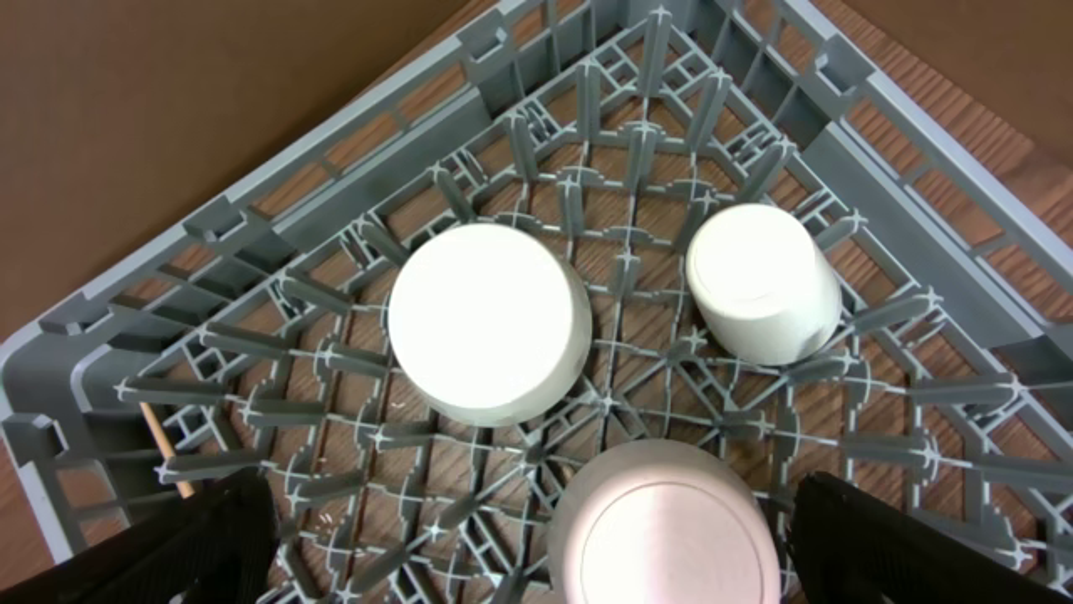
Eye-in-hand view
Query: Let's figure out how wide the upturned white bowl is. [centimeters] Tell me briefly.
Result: Around 11.2 cm across.
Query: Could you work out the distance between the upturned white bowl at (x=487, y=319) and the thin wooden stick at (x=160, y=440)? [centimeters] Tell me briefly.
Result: It comes to 25.7 cm.
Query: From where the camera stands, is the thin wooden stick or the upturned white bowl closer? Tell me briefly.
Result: the upturned white bowl
